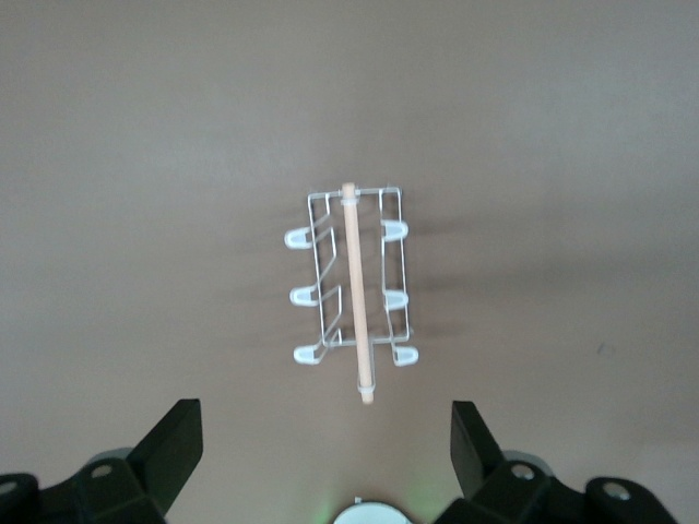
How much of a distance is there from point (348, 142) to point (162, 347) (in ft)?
1.434

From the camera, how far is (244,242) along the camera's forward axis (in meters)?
0.638

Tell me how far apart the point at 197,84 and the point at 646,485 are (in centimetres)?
94.7

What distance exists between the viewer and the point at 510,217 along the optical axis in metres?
0.617

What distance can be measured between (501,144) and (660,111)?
0.219 meters

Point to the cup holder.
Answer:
(351,290)

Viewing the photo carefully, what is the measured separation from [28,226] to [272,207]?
0.380 m

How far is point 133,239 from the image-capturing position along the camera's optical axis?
2.110ft

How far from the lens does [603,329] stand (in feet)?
2.119

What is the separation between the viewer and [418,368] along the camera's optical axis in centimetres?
67.0

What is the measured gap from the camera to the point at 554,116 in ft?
1.923

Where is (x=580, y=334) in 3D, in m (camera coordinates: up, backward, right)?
(-0.105, -0.649, 0.351)

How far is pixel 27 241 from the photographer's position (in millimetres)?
650

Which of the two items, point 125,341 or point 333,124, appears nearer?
point 333,124

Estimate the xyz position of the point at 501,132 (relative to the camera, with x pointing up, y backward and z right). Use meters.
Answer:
(0.189, -0.593, 0.210)

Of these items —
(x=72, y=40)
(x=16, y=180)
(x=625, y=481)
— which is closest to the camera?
(x=625, y=481)

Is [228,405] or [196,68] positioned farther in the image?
[228,405]

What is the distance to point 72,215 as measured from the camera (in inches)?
25.15
